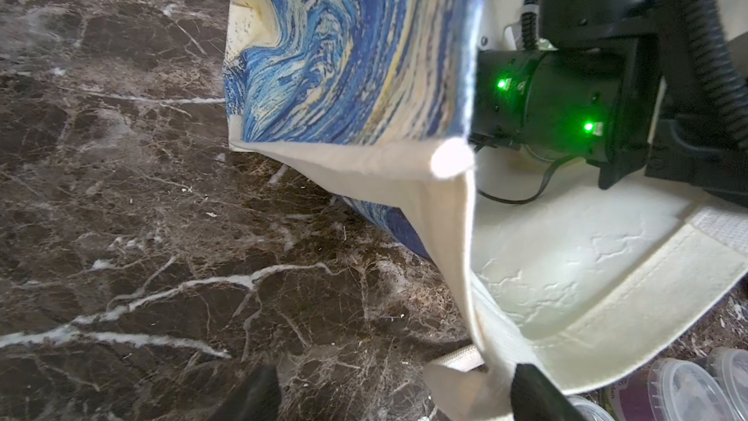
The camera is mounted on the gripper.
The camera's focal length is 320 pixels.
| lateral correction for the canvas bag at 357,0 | Left. |
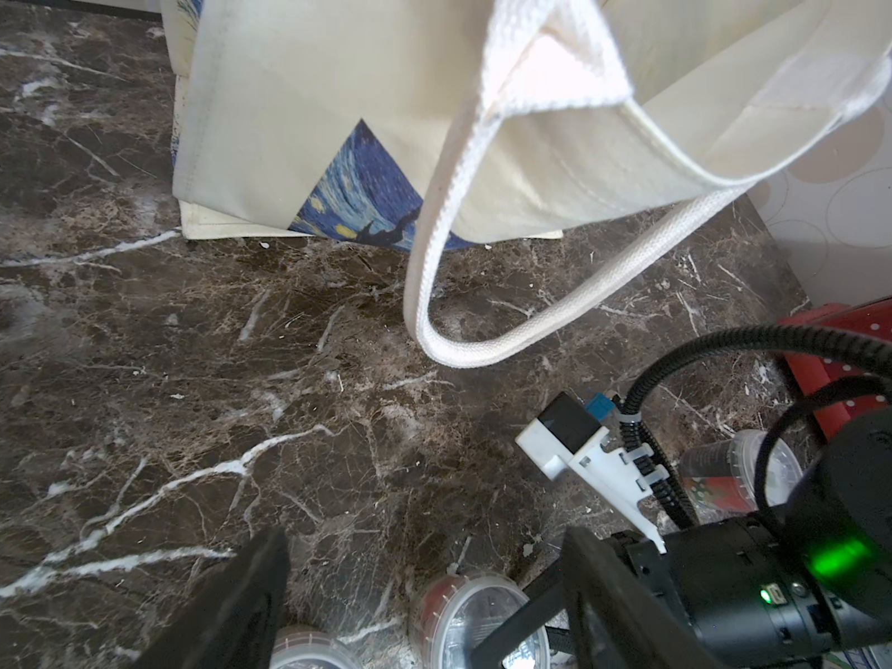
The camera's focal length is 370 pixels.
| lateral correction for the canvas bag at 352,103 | Left. |
